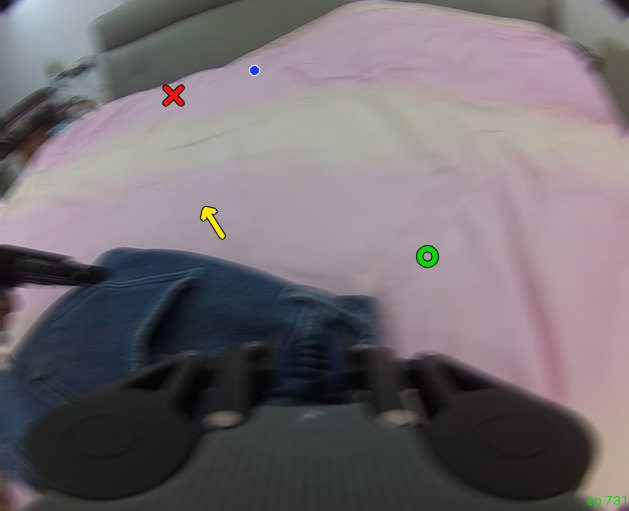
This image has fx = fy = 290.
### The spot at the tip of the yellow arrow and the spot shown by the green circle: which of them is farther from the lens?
the spot at the tip of the yellow arrow

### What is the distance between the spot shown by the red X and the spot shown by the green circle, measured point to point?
74.4cm

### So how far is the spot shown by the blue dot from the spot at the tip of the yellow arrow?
49.6cm

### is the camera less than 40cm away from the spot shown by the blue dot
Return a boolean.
false

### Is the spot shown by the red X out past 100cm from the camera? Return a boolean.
false

